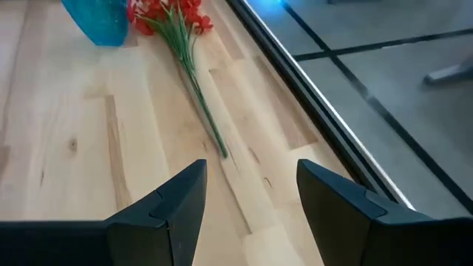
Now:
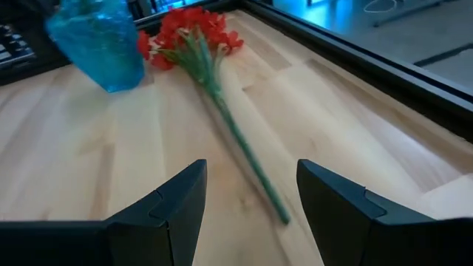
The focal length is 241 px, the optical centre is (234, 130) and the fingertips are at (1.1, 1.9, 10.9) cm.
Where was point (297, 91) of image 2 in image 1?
[244, 81]
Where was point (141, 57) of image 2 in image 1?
[127, 19]
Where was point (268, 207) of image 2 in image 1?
[217, 148]
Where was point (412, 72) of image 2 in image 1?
[306, 87]
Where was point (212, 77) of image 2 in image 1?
[189, 56]
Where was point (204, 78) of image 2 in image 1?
[183, 56]
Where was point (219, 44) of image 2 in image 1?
[194, 23]
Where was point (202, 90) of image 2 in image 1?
[179, 63]
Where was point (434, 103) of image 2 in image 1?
[310, 107]
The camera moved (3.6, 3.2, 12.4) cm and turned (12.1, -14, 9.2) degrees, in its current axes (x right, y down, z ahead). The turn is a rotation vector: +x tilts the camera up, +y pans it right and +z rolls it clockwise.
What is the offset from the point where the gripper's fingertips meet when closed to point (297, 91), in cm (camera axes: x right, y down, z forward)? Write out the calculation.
Match in image 1: (244, 81)
Lens distortion: small
Without the rotation = (244, 81) rotated by (-12.1, 14, -9.2) degrees = (300, 126)
Parallax in y = 126 - 91 = 35 px
Pixels from centre = 126 - 130 = -4 px
Depth = (focal length * move down - pixels from centre * move ahead) / parallax = (241 * 3.2 - (-4) * 12.4) / 35 = (771.2 - (-49.6)) / 35 = 820.8 / 35 = 23.5 cm
Right of the camera = (x - centre x) * depth / focal length = (297 - 234) * 23.5 / 241 = 6.1 cm
Down from the camera = (y - centre y) * depth / focal length = (91 - 130) * 23.5 / 241 = -3.8 cm
From the fingertips = (right, down, depth) - fingertips = (6.1, -3.8, 23.5) - (1.1, 1.9, 10.9) = (5.0, -5.7, 12.6) cm
Is that point where the fingertips would close? no
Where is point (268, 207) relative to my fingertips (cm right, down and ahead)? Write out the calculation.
Match in image 1: (217, 148)
Lens distortion: small
Without the rotation = (217, 148) rotated by (-12.1, 14, -9.2) degrees = (284, 199)
Parallax in x = 284 - 268 = 16 px
Pixels from centre = 284 - 234 = 50 px
Depth = (focal length * move right - pixels from centre * move ahead) / parallax = (241 * 3.6 - 50 * 12.4) / 16 = (867.6 - 620) / 16 = 247.6 / 16 = 15.5 cm
Right of the camera = (x - centre x) * depth / focal length = (268 - 234) * 15.5 / 241 = 2.2 cm
Down from the camera = (y - centre y) * depth / focal length = (207 - 130) * 15.5 / 241 = 5.0 cm
From the fingertips = (right, down, depth) - fingertips = (2.2, 5.0, 15.5) - (1.1, 1.9, 10.9) = (1.1, 3.1, 4.6) cm
Is that point where the fingertips would close? no
